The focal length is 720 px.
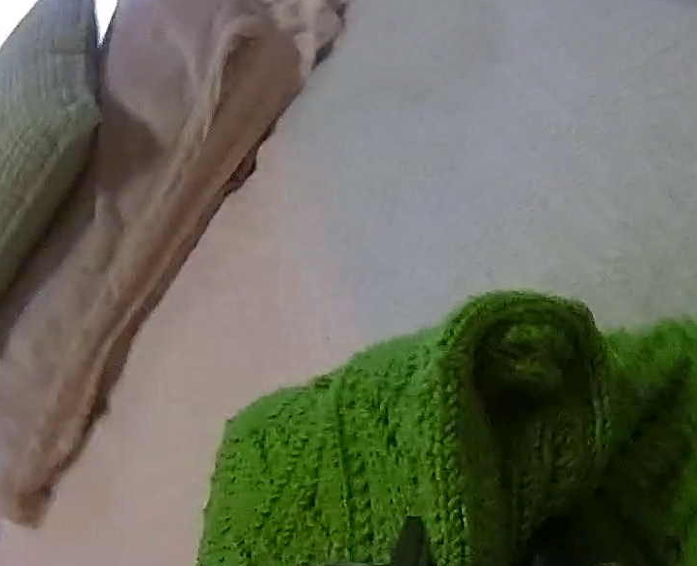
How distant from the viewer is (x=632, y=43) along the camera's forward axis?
28.5 centimetres

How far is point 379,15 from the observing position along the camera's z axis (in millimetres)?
560

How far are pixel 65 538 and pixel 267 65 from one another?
53.9 cm

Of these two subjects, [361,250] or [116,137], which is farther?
[116,137]

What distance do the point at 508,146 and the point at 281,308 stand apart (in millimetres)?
206

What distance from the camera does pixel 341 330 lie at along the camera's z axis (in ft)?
1.302

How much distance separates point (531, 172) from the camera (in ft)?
1.013

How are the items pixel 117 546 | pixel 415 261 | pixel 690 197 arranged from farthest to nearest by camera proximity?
pixel 117 546
pixel 415 261
pixel 690 197

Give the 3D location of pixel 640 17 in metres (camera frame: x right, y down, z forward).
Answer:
(0.123, -0.120, 0.287)

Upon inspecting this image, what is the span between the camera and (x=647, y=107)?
0.261 metres

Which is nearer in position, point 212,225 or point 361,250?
point 361,250

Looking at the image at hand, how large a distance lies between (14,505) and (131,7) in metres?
0.643

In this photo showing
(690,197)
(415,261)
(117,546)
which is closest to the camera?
(690,197)

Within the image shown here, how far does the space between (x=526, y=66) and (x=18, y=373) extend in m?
0.730

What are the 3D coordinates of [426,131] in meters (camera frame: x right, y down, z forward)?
(0.043, -0.087, 0.410)

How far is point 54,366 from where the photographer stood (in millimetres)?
816

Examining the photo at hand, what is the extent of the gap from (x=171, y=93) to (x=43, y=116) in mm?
147

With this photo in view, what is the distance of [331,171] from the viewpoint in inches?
19.81

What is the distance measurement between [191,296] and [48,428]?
0.332 meters

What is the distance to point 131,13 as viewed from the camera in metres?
0.752

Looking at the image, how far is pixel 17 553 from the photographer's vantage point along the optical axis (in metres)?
0.891

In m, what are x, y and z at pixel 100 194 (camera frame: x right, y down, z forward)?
(-0.266, -0.099, 0.749)
